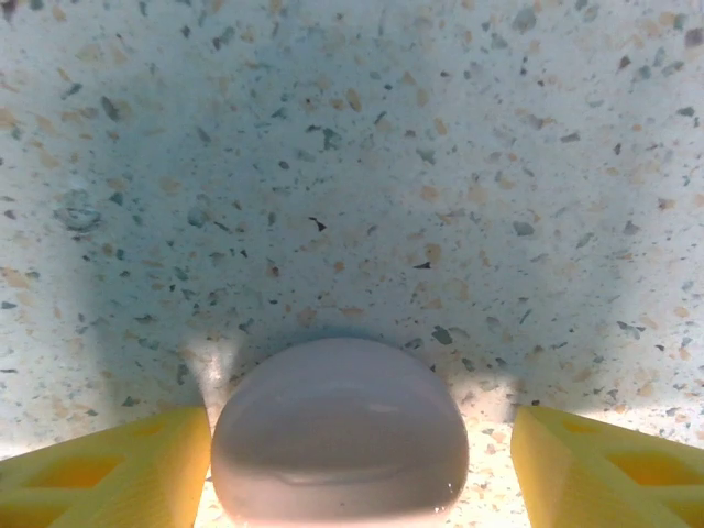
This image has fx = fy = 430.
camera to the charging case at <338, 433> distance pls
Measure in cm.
The depth is 7.3 cm.
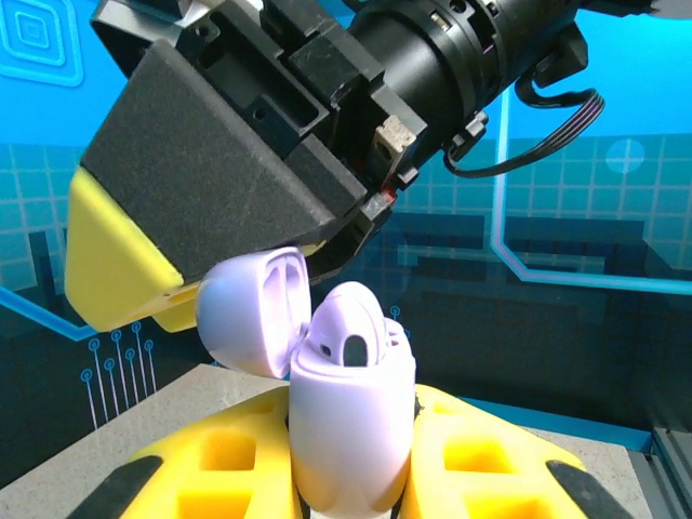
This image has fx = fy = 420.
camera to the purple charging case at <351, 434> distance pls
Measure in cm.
The depth is 6.6 cm.
